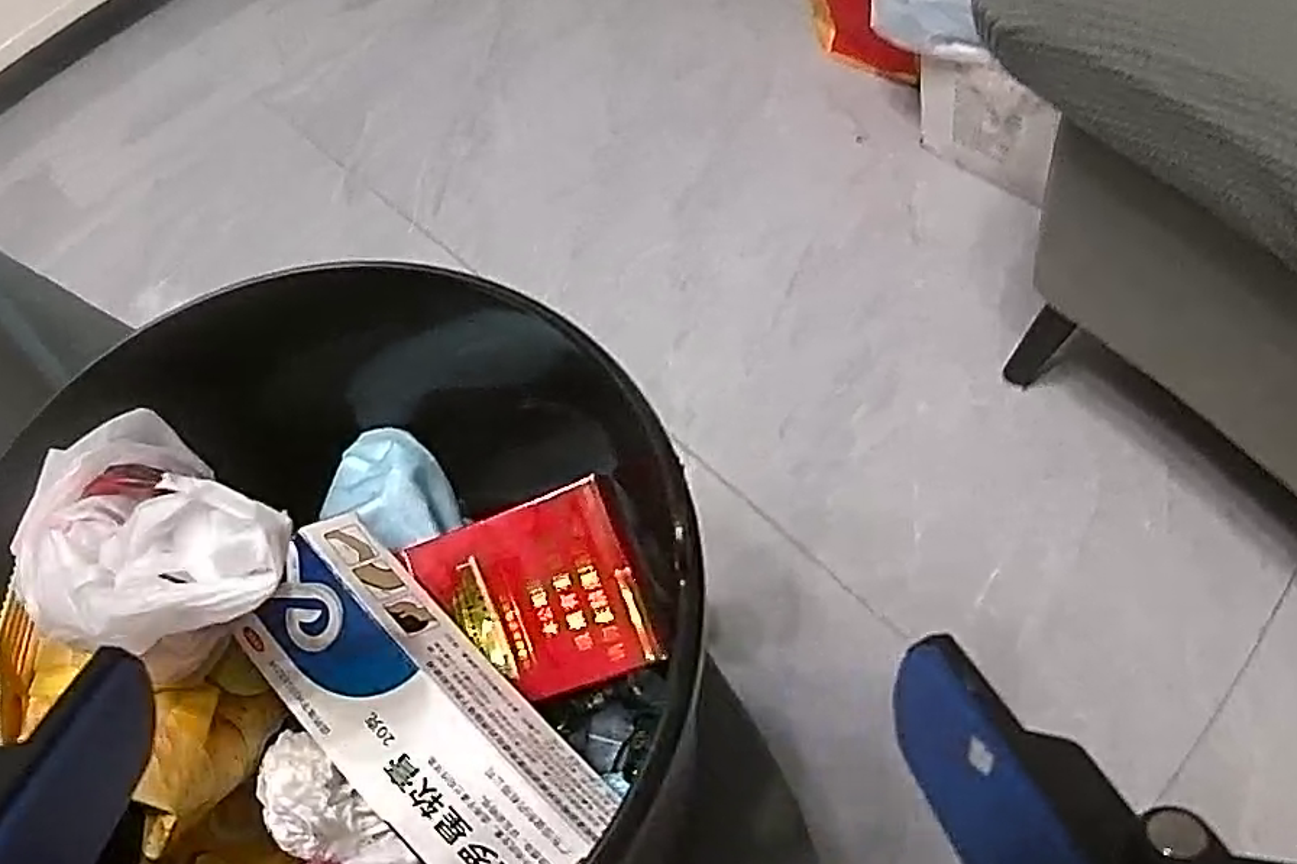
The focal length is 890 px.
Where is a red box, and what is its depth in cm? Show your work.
Location: (546, 586)
Edge pixels: (498, 513), (564, 696)
Size in pixels = √((564 - 498)² + (696 - 513)²) = 195 px
True size ≈ 5.4 cm
Distance = focal length × true size / size in pixels = 890 × 5.4 / 195 = 24.6 cm
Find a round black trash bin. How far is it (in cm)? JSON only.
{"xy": [662, 471], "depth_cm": 19.3}
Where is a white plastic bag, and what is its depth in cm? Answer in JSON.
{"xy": [141, 543], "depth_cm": 18.3}
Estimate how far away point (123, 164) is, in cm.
125.6
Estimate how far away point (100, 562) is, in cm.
18.6
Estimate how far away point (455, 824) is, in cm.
21.0
